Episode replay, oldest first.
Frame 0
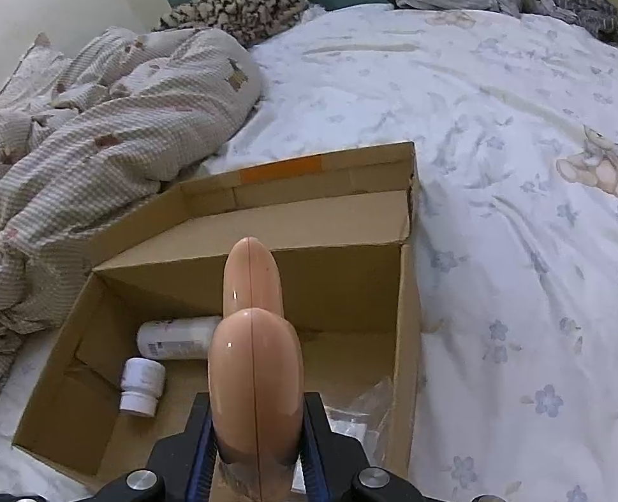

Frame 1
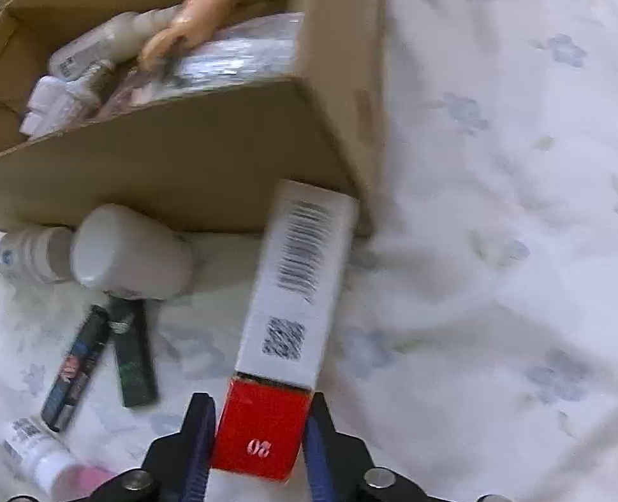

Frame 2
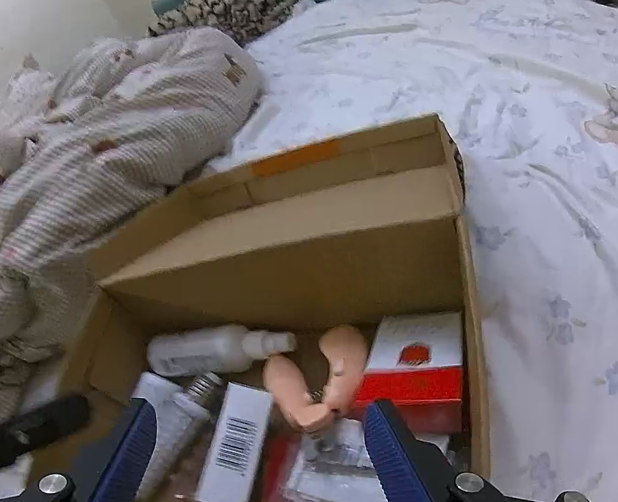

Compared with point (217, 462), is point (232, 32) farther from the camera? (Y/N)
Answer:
Y
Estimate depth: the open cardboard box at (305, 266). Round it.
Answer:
Close to 25 cm.
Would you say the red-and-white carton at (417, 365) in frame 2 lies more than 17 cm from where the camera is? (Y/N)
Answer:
Y
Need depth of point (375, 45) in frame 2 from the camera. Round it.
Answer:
I'd say 60 cm.
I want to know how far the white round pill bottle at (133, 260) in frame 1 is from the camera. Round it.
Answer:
Looks like 15 cm.
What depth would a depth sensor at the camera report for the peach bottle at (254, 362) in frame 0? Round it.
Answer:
Estimated at 8 cm.
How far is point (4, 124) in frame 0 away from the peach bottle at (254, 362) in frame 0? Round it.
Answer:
It's about 70 cm.
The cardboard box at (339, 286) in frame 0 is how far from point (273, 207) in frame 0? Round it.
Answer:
18 cm
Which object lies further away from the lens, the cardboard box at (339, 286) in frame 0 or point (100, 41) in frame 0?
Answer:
That's point (100, 41) in frame 0.
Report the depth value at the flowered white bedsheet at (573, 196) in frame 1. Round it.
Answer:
It's about 14 cm away.
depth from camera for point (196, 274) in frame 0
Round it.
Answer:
It's roughly 30 cm from the lens.
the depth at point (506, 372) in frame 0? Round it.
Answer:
Estimated at 25 cm.
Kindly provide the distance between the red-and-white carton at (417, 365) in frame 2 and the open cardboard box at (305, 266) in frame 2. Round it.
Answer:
Close to 9 cm.
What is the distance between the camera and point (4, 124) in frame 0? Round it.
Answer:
It's 50 cm away.
